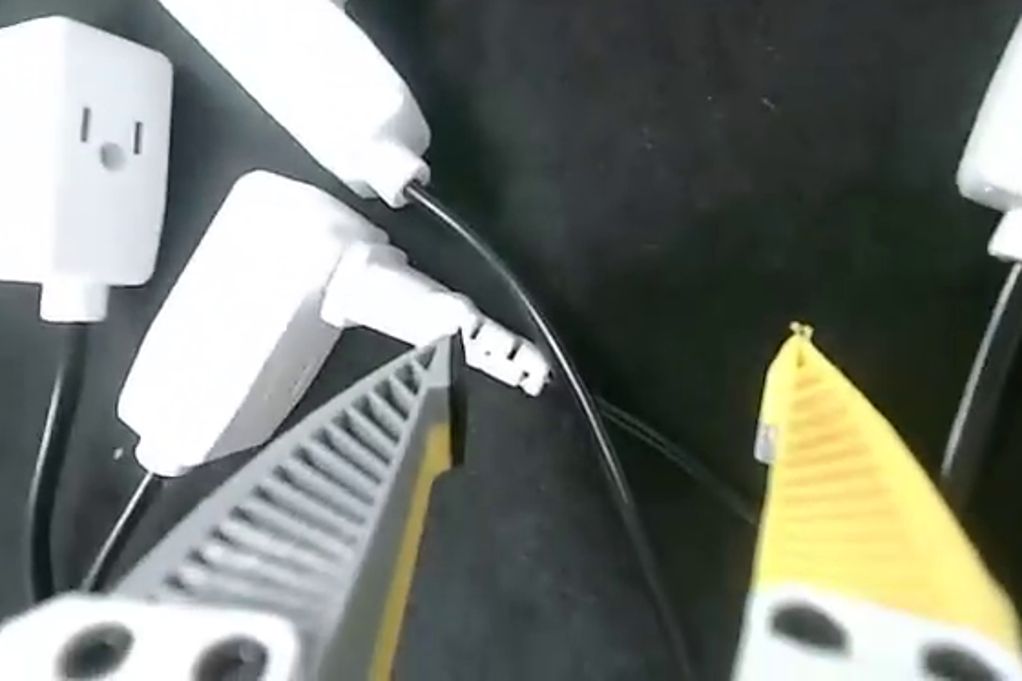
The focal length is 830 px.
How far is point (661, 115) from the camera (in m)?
0.146
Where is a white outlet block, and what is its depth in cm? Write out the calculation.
Location: (73, 141)
Edges: (42, 318), (59, 17)
Apparent span = sqrt((59 - 42)^2 + (318 - 17)^2) = 301 px
Actual span: about 5.6 cm
Distance from the camera = focal length * actual span / apparent span = 830 * 5.6 / 301 = 15.4 cm
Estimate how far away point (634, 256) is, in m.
0.144
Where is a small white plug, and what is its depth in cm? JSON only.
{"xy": [493, 345], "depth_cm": 13.6}
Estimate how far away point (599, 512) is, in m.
0.139
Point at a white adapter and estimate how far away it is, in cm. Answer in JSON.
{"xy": [238, 325], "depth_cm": 13.5}
